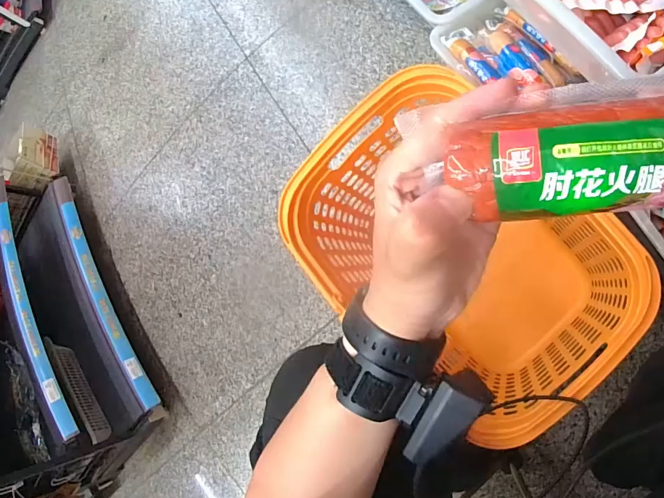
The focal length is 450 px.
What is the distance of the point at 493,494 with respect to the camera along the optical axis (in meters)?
0.70

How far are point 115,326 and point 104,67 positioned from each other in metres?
0.81

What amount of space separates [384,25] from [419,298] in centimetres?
79.3

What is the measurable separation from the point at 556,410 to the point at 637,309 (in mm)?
152

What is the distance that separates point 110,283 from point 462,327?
0.89 m

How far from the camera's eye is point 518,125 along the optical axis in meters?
0.16

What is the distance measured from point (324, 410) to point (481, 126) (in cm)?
19.2

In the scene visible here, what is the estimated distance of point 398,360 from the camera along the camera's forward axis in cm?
24.9

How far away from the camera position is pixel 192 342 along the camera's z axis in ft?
3.21

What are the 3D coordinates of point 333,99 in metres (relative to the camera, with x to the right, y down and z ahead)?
(-0.007, -0.298, 0.867)

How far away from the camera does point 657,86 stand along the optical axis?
5.62 inches

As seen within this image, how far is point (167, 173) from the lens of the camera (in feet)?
3.41

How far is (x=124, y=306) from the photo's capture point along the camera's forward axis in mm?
1061

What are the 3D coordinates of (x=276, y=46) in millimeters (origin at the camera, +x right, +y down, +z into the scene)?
(-149, -451, 945)

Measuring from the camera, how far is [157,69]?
3.608 feet

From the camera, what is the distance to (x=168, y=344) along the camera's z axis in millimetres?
1007

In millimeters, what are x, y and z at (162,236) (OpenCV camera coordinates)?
(-417, -29, 1028)
